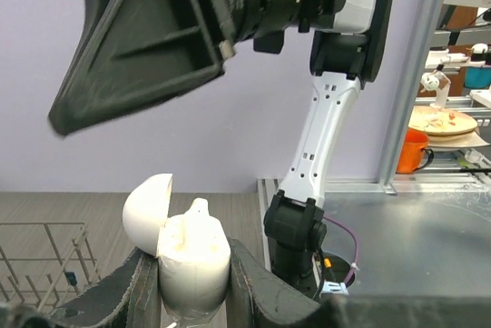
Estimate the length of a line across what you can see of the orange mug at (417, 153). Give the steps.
Actual span ≈ 9.5 cm
Edges: (412, 172), (423, 133)
Apparent span = sqrt((423 - 412)^2 + (172 - 133)^2) = 41 px
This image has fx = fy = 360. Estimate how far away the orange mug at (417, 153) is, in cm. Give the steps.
Depth = focal length * actual span / apparent span = 360 * 9.5 / 41 = 83.4 cm
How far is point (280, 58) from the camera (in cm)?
71.2
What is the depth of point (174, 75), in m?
0.185
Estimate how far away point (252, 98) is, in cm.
75.8
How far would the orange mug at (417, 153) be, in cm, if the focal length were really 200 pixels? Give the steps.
Depth = focal length * actual span / apparent span = 200 * 9.5 / 41 = 46.3 cm
